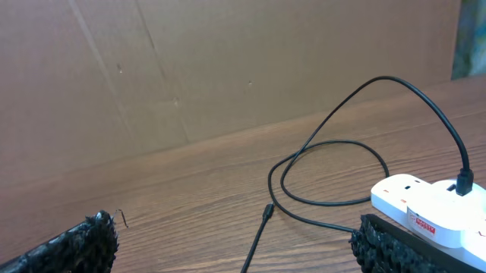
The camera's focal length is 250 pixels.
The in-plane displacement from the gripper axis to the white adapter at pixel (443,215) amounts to 184 mm to the right and 88 mm down.
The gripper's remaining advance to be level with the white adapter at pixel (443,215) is 101 mm.
